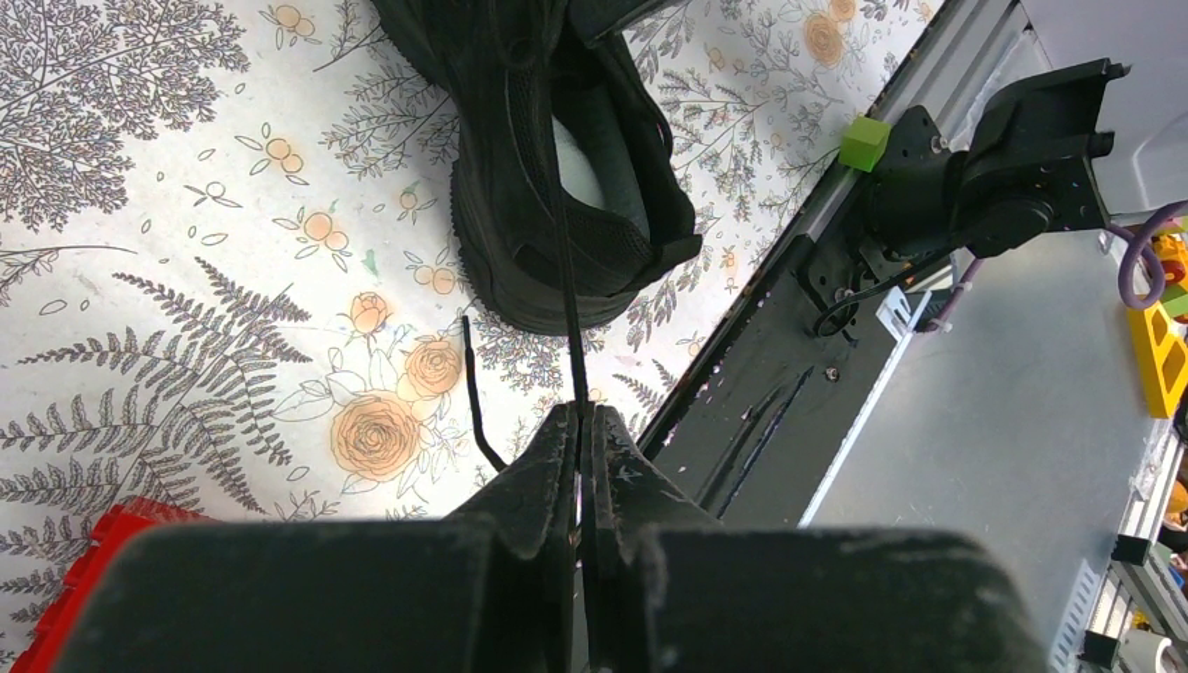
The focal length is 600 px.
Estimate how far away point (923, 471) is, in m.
0.467
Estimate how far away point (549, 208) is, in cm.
23.8
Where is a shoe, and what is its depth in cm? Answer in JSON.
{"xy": [526, 94], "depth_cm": 22.2}
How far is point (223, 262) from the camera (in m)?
0.253
